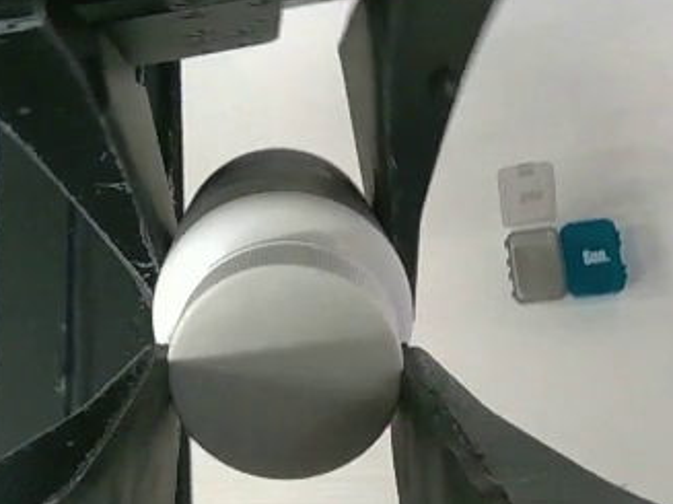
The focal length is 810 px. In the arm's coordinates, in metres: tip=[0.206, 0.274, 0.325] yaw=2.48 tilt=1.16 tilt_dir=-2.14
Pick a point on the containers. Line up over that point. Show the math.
Containers: at (569, 262)
Going straight down, the gripper lands at: (286, 363)
Offset right in the image: about 0.087 m
Offset up in the image: about 0.092 m
Image right, in the arm's axes = (cos(yaw), sin(yaw)) = (cos(2.48), sin(2.48)) = (-0.789, 0.614)
Image up, in the arm's axes = (-sin(yaw), cos(yaw)) = (-0.614, -0.789)
Move = offset right * image right + offset up * image up = 0.087 * (-0.789, 0.614) + 0.092 * (-0.614, -0.789) = (-0.125, -0.019) m
Goal = tip + move = (0.206, 0.274) + (-0.125, -0.019) = (0.081, 0.255) m
Distance to move = sqrt((-0.125)^2 + (-0.019)^2) = 0.126 m
Lined up before moving (within 0.02 m)? 0.126 >= 0.02, so no
